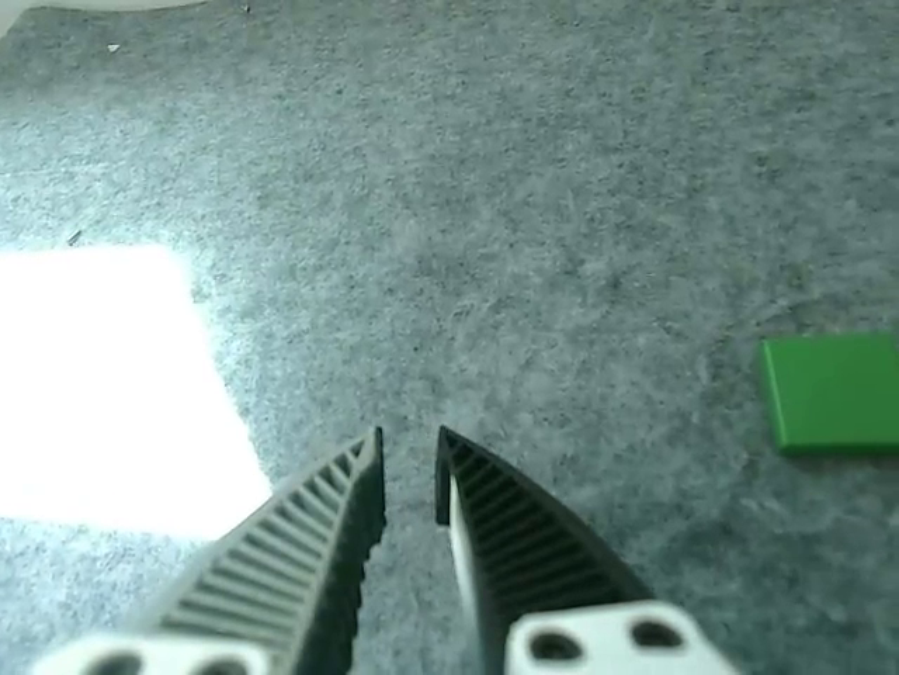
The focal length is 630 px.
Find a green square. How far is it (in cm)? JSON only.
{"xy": [832, 393], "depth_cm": 17.1}
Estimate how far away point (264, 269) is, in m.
0.251
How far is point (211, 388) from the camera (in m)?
0.227
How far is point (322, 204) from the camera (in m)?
0.261
